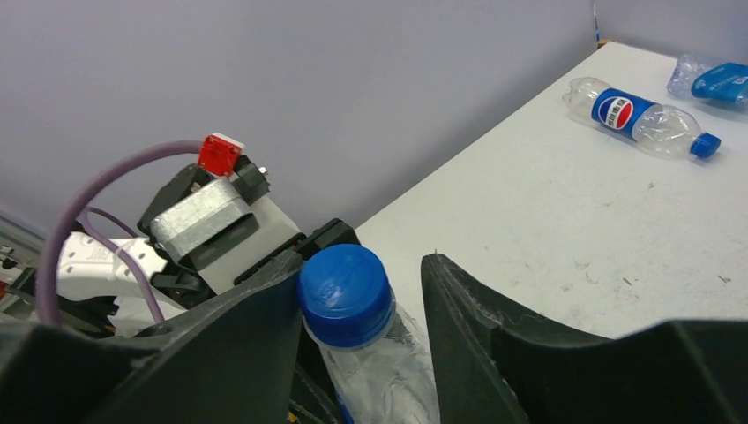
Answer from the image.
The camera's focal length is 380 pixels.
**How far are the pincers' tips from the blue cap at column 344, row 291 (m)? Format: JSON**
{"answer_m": 0.033}

